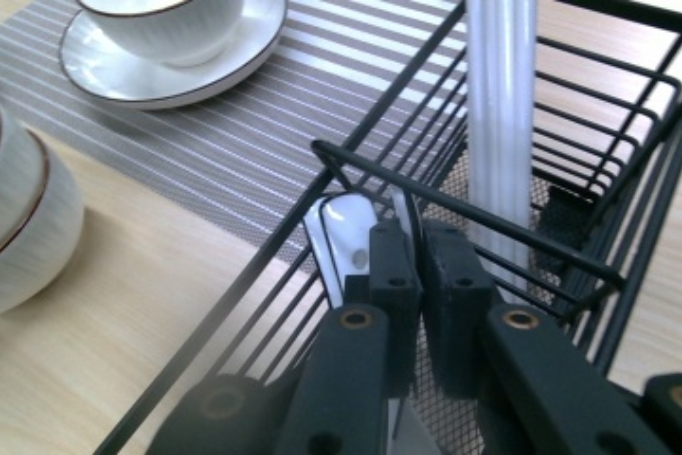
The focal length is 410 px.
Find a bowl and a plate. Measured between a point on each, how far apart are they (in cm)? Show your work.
Bowl: pixel (29, 260), depth ≈ 20.3 cm
Plate: pixel (133, 82), depth ≈ 33.4 cm
Offset across the image ≈ 13.7 cm
Depth offset = 33.4 - 20.3 = 13.1 cm
Distance = √(offset across the image² + depth offset²) = √(13.7² + 13.1²) = 19.0 cm
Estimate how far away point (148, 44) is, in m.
0.280
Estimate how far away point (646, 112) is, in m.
0.167
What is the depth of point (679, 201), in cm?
25.1
